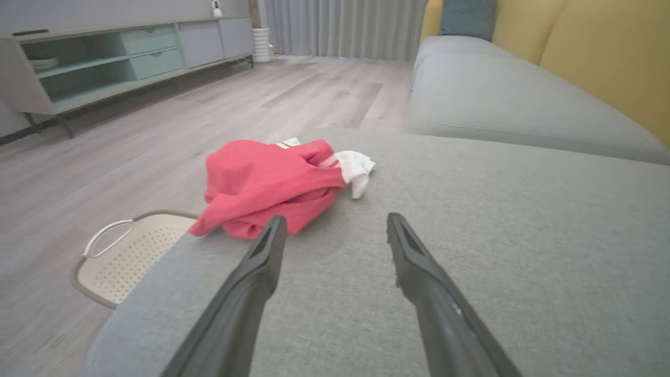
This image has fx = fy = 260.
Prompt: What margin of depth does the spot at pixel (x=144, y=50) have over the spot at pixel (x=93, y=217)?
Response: 0.81 metres

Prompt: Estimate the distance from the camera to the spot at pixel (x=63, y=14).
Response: 1.40 metres

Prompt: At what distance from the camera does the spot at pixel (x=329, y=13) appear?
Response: 3.18 metres

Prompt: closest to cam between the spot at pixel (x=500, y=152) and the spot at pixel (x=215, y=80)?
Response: The spot at pixel (x=500, y=152)

